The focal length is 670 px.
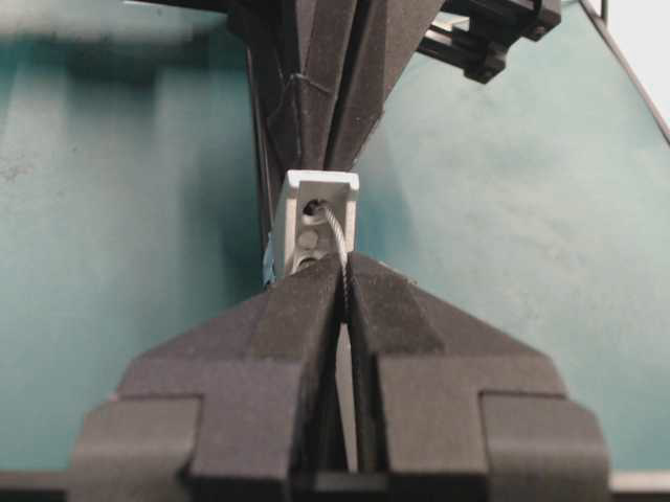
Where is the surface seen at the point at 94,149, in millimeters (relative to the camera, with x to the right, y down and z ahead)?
(-84, -36, 244)

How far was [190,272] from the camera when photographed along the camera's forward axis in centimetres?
22.0

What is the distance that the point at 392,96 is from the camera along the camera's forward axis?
0.301 m

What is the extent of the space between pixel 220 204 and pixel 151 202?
2.4cm

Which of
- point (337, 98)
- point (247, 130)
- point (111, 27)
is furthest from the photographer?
point (111, 27)

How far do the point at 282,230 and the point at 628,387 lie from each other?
105mm

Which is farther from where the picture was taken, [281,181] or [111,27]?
[111,27]

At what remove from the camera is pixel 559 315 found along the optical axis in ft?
0.377

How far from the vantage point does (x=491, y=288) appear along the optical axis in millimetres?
140

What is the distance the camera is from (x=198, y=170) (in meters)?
0.248

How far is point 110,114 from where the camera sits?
25.7 cm

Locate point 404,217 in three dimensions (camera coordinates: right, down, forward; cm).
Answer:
(3.1, -1.1, 25.6)

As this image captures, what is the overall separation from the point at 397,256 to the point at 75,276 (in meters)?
0.110

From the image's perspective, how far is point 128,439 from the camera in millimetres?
59

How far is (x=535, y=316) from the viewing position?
11.6 cm

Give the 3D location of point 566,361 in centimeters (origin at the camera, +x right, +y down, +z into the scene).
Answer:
(3.8, 1.8, 10.4)

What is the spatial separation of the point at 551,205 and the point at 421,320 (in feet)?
0.696

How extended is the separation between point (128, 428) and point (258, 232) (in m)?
0.177

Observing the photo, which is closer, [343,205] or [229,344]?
[229,344]

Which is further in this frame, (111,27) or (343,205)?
(111,27)

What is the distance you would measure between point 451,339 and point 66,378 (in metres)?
0.062

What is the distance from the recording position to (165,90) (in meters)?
0.272

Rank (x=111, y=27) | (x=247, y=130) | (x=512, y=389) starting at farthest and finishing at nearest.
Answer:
(x=111, y=27) > (x=247, y=130) > (x=512, y=389)
